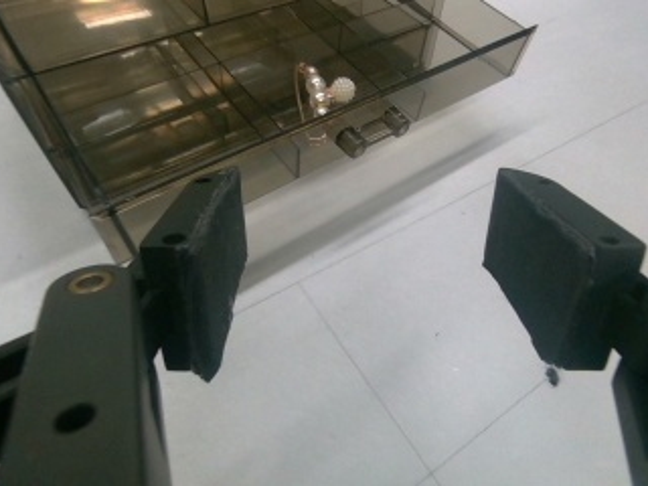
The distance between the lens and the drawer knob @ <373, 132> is 7.4 inches.
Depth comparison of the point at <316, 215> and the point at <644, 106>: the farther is the point at <644, 106>.
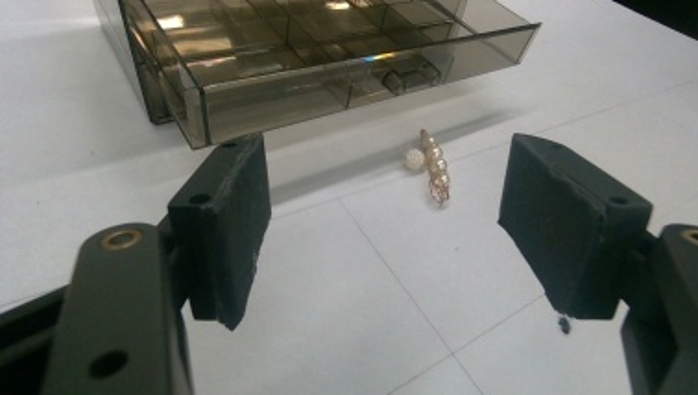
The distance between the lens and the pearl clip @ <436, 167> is 8.9 inches.
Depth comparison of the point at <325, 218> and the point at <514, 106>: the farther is the point at <514, 106>.
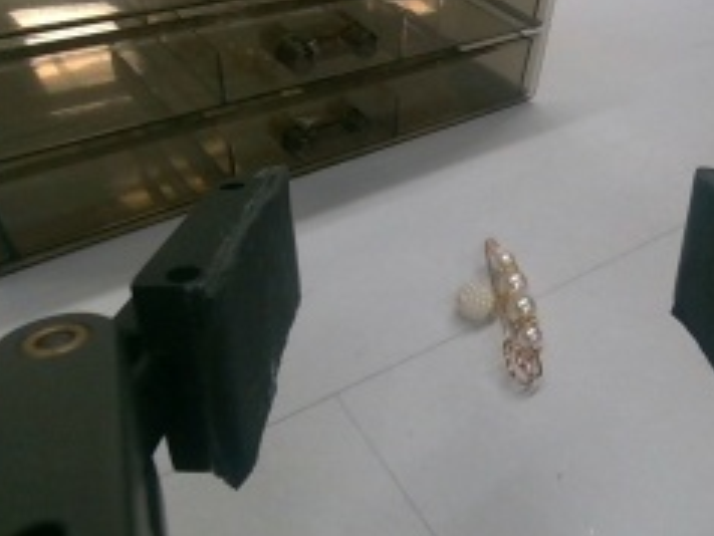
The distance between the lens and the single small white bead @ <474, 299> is 7.8 inches.
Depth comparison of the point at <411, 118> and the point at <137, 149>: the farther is the point at <411, 118>.
